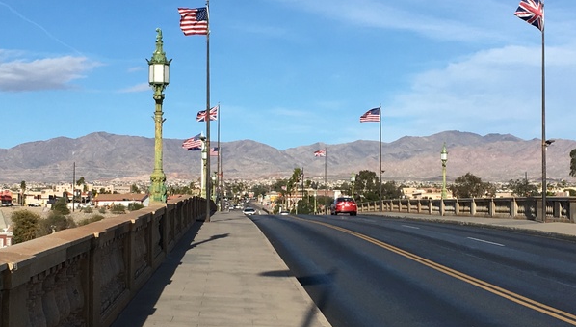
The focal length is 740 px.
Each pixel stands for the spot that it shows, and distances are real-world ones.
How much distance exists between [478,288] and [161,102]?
49.9 ft

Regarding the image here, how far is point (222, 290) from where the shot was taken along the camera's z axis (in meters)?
13.7

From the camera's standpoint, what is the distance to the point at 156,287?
13.5m

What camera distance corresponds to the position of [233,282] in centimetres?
1499

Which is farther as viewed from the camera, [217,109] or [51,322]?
[217,109]

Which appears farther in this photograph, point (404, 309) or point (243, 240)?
point (243, 240)

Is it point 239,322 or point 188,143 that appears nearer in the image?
point 239,322

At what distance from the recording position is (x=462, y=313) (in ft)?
39.4

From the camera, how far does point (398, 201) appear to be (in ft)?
218

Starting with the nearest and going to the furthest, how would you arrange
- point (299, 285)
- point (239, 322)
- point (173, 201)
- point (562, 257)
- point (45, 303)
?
point (45, 303) → point (239, 322) → point (299, 285) → point (562, 257) → point (173, 201)

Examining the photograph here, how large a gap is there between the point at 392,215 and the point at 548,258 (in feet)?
121

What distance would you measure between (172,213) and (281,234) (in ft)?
34.4

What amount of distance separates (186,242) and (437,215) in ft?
105

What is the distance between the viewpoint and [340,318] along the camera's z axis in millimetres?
11926

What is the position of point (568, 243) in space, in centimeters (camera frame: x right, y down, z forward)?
(964, 275, 2545)

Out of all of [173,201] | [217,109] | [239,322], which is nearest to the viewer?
[239,322]

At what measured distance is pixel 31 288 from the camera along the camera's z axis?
596 cm

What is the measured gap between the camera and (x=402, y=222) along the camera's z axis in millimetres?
42461

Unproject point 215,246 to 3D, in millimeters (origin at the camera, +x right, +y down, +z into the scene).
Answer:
(-2267, 2583, 23064)

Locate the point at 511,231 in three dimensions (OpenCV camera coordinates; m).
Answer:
(9.89, 2.98, 32.73)

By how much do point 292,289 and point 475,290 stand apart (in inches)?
139

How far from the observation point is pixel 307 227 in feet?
120

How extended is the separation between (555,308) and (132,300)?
22.9 ft
